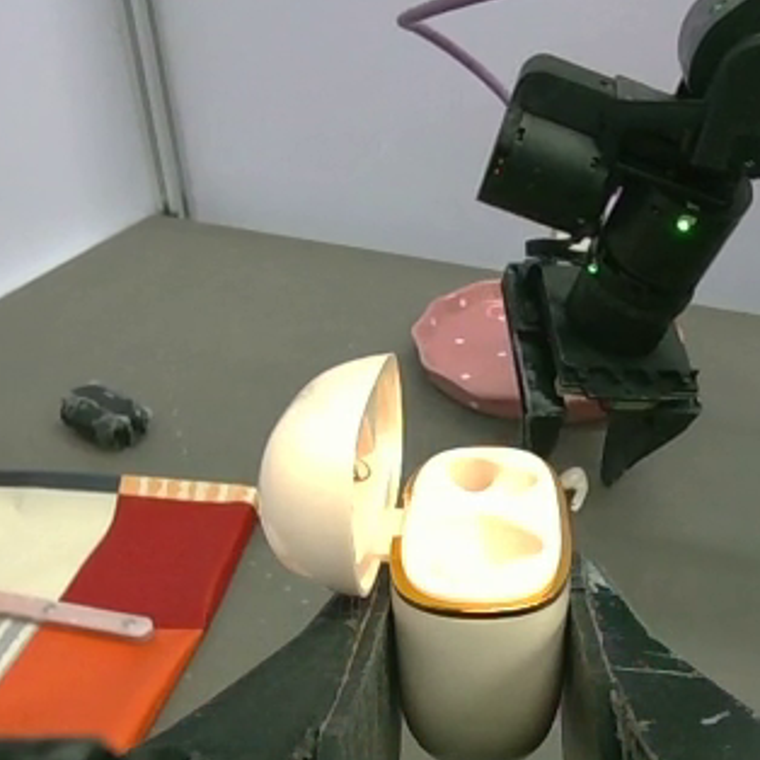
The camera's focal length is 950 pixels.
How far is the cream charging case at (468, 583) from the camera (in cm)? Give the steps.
True size ≈ 5.1 cm
Edge pixels: (314, 381), (558, 701)
Size in pixels = √((558 - 314)² + (701 - 381)²) = 402 px
Depth = focal length · true size / size in pixels = 950 · 5.1 / 402 = 12.1 cm
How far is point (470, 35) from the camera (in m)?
0.802
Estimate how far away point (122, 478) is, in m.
0.564
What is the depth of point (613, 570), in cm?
52.3
